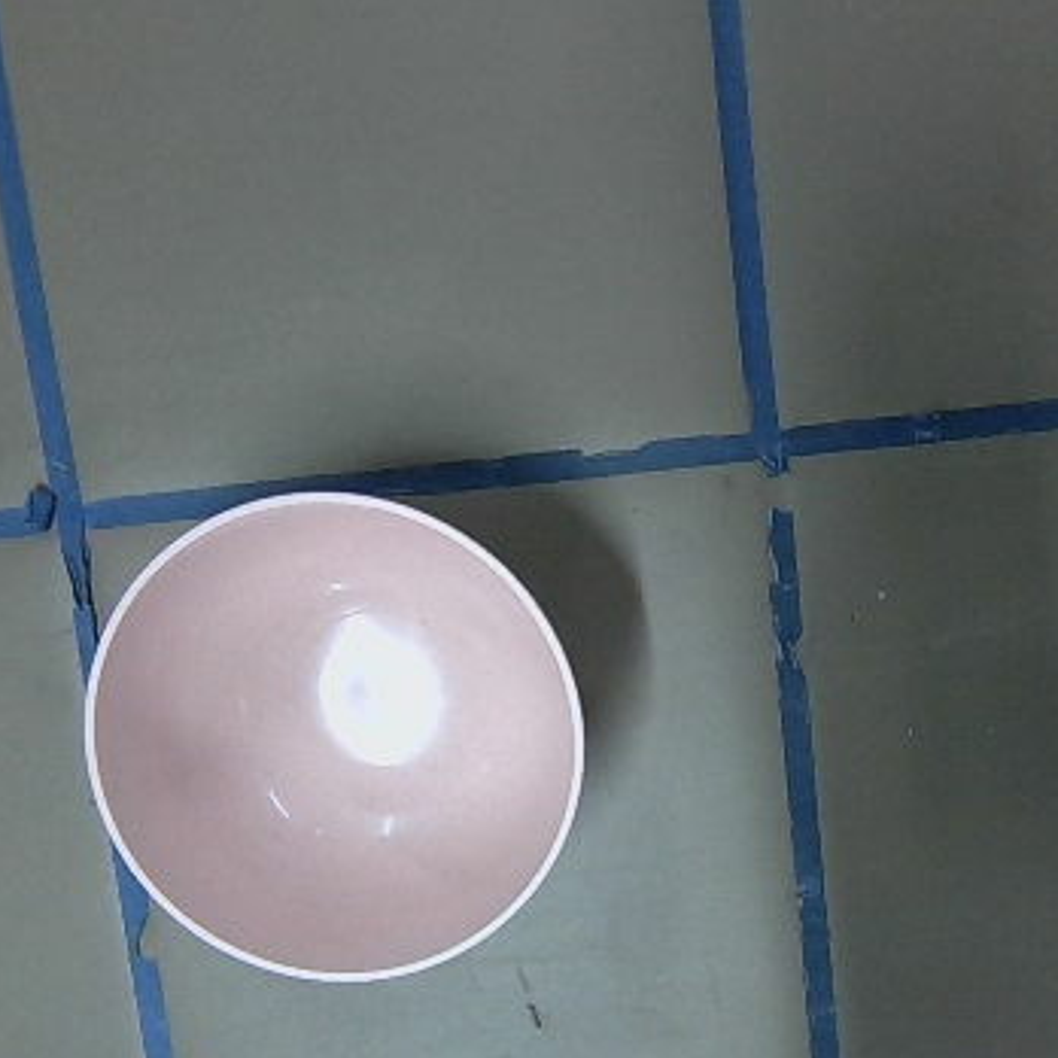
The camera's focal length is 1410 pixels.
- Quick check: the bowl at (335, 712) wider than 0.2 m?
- No
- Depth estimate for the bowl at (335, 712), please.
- About 48.1 cm from the camera.
